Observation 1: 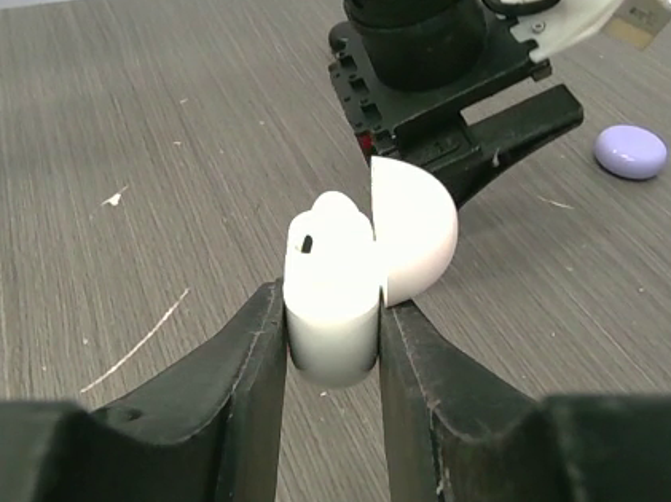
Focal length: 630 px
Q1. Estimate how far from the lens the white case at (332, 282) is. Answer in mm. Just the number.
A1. 127

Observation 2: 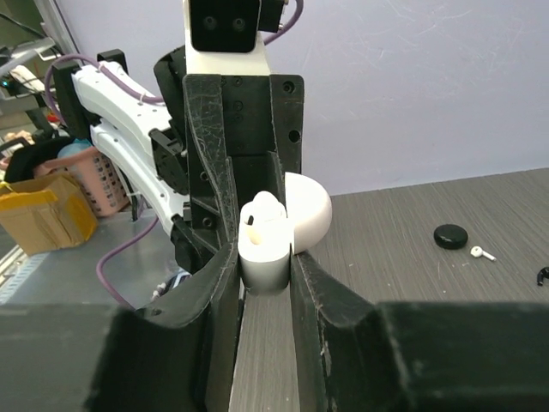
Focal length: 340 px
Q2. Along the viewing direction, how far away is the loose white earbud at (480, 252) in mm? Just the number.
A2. 498

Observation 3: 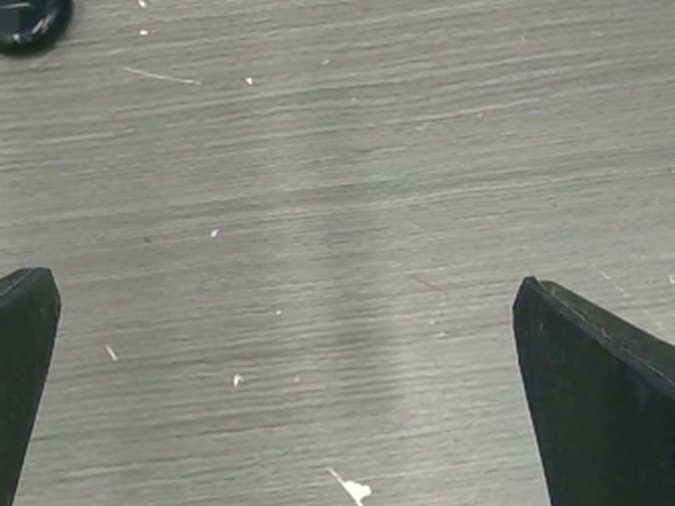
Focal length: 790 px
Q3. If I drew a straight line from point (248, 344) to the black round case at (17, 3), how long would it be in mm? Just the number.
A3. 185

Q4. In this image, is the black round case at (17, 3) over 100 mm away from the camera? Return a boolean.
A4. True

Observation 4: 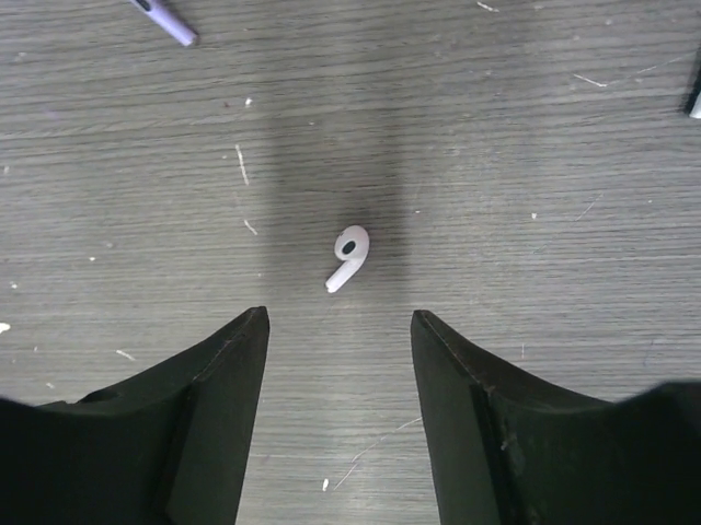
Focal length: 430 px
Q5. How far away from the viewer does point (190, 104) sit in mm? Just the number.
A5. 172

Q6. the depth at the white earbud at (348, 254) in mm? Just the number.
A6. 175

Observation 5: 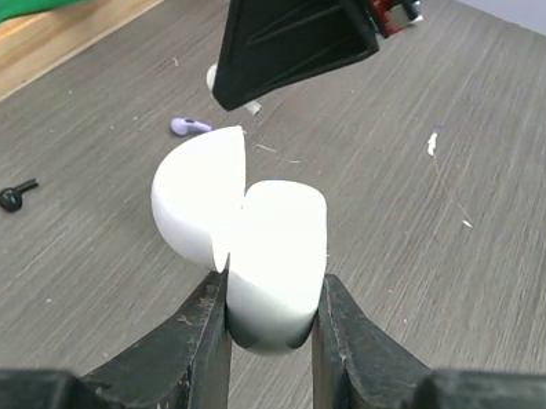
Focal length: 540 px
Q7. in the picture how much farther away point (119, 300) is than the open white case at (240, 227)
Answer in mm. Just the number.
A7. 221

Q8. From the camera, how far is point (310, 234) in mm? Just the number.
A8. 117

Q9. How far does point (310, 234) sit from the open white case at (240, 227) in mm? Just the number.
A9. 15

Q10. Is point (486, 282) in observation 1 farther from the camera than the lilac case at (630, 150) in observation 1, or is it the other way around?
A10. lilac case at (630, 150) in observation 1

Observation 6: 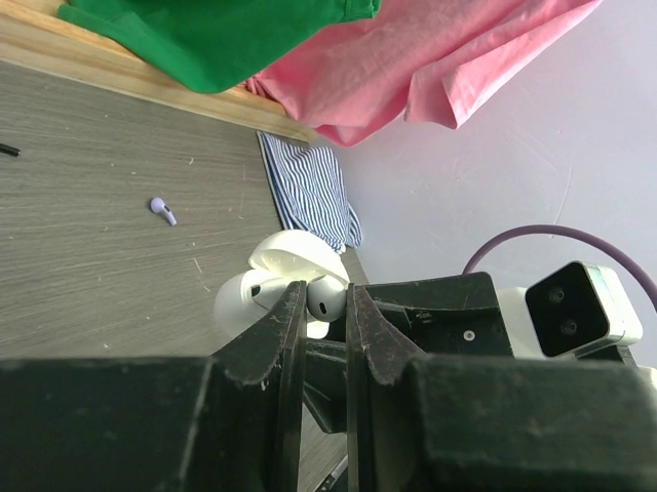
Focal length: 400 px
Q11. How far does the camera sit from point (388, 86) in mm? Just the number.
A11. 556

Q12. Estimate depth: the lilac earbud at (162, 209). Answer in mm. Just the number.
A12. 397

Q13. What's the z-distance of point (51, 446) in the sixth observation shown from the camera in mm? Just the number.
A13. 30

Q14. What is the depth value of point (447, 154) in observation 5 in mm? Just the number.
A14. 472

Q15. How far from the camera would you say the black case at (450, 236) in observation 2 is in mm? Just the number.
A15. 523

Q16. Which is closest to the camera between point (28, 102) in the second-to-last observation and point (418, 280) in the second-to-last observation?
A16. point (418, 280) in the second-to-last observation

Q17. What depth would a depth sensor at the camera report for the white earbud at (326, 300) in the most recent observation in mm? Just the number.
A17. 143

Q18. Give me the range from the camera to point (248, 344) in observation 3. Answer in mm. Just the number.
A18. 347

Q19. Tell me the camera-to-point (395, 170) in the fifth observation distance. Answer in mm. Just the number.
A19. 450

